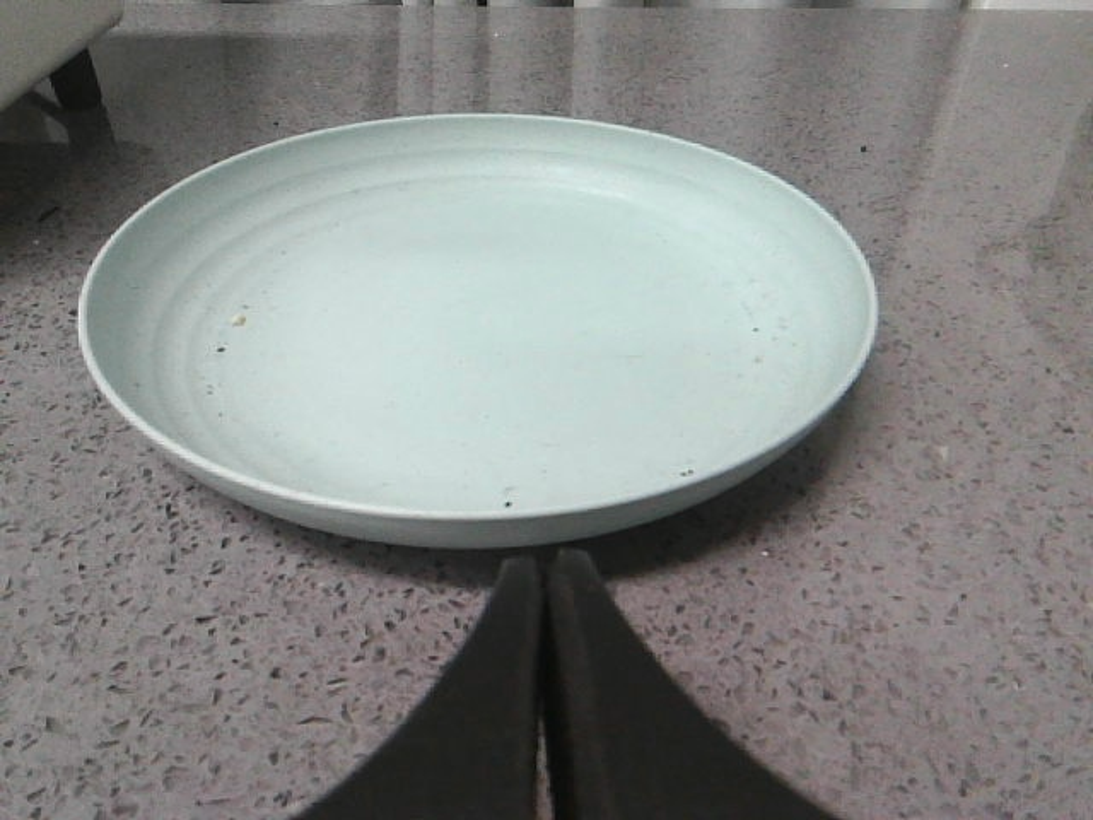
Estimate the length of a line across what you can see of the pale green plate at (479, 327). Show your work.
True size: about 18.2 cm
Opposite edges: (79, 331), (876, 331)
Size in the image = 876 - 79 = 797 px
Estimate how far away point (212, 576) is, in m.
0.171
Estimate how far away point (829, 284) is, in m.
0.233
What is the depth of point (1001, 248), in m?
0.288
